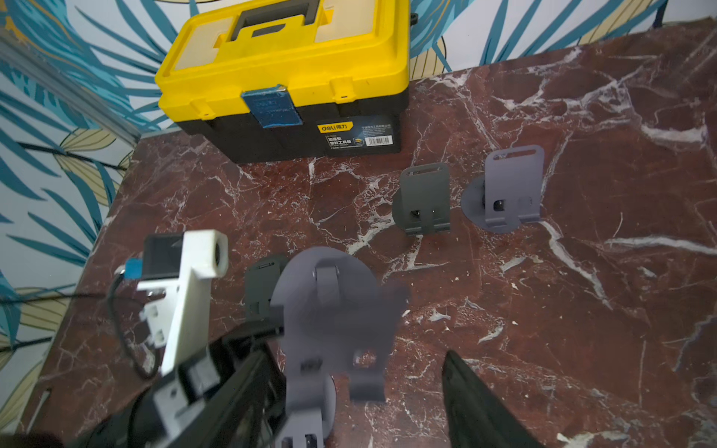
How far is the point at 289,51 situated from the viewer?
29.8cm

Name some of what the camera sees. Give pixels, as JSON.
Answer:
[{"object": "stand", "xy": [329, 306]}]

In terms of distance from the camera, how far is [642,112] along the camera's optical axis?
35.5 cm

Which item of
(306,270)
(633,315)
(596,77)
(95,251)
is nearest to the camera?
(306,270)

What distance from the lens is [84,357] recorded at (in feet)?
1.359

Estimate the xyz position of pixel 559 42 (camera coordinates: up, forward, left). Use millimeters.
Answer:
(291, 440, -363)

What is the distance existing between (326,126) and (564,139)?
348 mm

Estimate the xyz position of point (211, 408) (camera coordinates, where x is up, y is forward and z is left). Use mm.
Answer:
(-48, 69, 38)

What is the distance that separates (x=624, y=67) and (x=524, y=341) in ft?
1.406

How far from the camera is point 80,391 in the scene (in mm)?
392

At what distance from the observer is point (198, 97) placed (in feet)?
1.137

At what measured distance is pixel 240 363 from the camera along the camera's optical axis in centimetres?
15.6

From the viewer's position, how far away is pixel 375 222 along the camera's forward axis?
15.21 inches

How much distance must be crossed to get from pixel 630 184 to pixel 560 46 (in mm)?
273

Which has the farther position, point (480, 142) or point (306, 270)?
point (480, 142)

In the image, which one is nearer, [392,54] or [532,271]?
[392,54]

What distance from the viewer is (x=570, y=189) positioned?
1.108 feet

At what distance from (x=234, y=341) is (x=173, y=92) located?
0.353m
